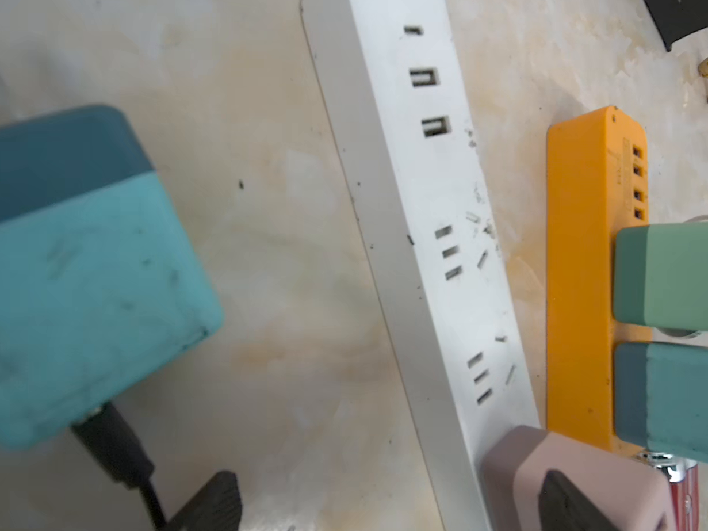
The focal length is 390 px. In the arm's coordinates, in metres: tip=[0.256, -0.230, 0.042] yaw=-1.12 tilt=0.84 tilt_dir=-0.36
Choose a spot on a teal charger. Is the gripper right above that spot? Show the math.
Teal charger: at (685, 400)
Going straight down, the gripper lands at: (326, 455)
Offset right in the picture ≈ 0.125 m
Offset up in the picture ≈ 0.008 m
Picture right, in the arm's axes = (cos(yaw), sin(yaw)) = (cos(-1.12), sin(-1.12)) = (0.436, -0.900)
Picture up, in the arm's axes = (-sin(yaw), cos(yaw)) = (0.900, 0.436)
Move = offset right × picture right + offset up × picture up = 0.125 × (0.436, -0.900) + 0.008 × (0.900, 0.436) = (0.062, -0.109) m
Goal = tip + move = (0.256, -0.230) + (0.062, -0.109) = (0.318, -0.339) m
Length of the move = √(0.062² + (-0.109)²) = 0.125 m
Lined up (within 0.02 m)? 0.125 ≥ 0.02, so no
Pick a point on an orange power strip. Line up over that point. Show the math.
Orange power strip: at (597, 167)
Going straight down, the gripper lands at: (326, 455)
Offset right in the picture ≈ 0.127 m
Offset up in the picture ≈ 0.105 m
Picture right, in the arm's axes = (cos(yaw), sin(yaw)) = (cos(-1.12), sin(-1.12)) = (0.436, -0.900)
Picture up, in the arm's axes = (-sin(yaw), cos(yaw)) = (0.900, 0.436)
Move = offset right × picture right + offset up × picture up = 0.127 × (0.436, -0.900) + 0.105 × (0.900, 0.436) = (0.150, -0.069) m
Goal = tip + move = (0.256, -0.230) + (0.150, -0.069) = (0.406, -0.299) m
Length of the move = √(0.150² + (-0.069)²) = 0.165 m
Lined up to begin with (within 0.02 m)? 0.165 ≥ 0.02, so no
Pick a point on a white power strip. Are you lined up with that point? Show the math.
White power strip: at (375, 2)
Going straight down, the gripper lands at: (326, 455)
Offset right in the picture ≈ 0.000 m
Offset up in the picture ≈ 0.123 m
Picture right, in the arm's axes = (cos(yaw), sin(yaw)) = (cos(-1.12), sin(-1.12)) = (0.436, -0.900)
Picture up, in the arm's axes = (-sin(yaw), cos(yaw)) = (0.900, 0.436)
Move = offset right × picture right + offset up × picture up = 0.000 × (0.436, -0.900) + 0.123 × (0.900, 0.436) = (0.111, 0.054) m
Goal = tip + move = (0.256, -0.230) + (0.111, 0.054) = (0.367, -0.176) m
Length of the move = √(0.111² + 0.054²) = 0.123 m
Lined up (within 0.02 m)? 0.123 ≥ 0.02, so no
